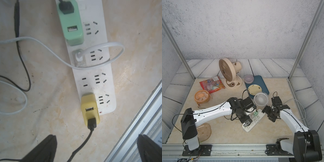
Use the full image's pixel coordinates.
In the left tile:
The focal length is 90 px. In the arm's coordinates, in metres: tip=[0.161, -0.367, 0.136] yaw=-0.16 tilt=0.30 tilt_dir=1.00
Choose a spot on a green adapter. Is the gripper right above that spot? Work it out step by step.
Green adapter: pixel (72, 25)
Where the gripper would land: (88, 108)
Gap right in the picture ≈ -0.019 m
Gap up in the picture ≈ 0.111 m
Picture right, in the arm's axes = (cos(yaw), sin(yaw)) = (cos(-0.16), sin(-0.16)) = (0.987, -0.159)
Picture up, in the arm's axes = (-sin(yaw), cos(yaw)) = (0.159, 0.987)
Move = gap right · picture right + gap up · picture up = -0.019 · (0.987, -0.159) + 0.111 · (0.159, 0.987) = (-0.001, 0.113) m
Target = tip + move = (0.161, -0.367) + (-0.001, 0.113) = (0.160, -0.254) m
Distance to move = √((-0.001)² + 0.113²) = 0.113 m
Lined up (within 0.02 m)? 0.113 ≥ 0.02, so no
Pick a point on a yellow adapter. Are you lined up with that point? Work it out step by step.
Yellow adapter: pixel (90, 108)
Where the gripper would land: (88, 108)
Gap right in the picture ≈ 0.003 m
Gap up in the picture ≈ 0.000 m
Picture right, in the arm's axes = (cos(yaw), sin(yaw)) = (cos(-0.16), sin(-0.16)) = (0.987, -0.159)
Picture up, in the arm's axes = (-sin(yaw), cos(yaw)) = (0.159, 0.987)
Move = gap right · picture right + gap up · picture up = 0.003 · (0.987, -0.159) + 0.000 · (0.159, 0.987) = (0.003, 0.000) m
Target = tip + move = (0.161, -0.367) + (0.003, 0.000) = (0.164, -0.367) m
Distance to move = √(0.003² + 0.000²) = 0.003 m
Lined up (within 0.02 m)? 0.003 < 0.02, so yes
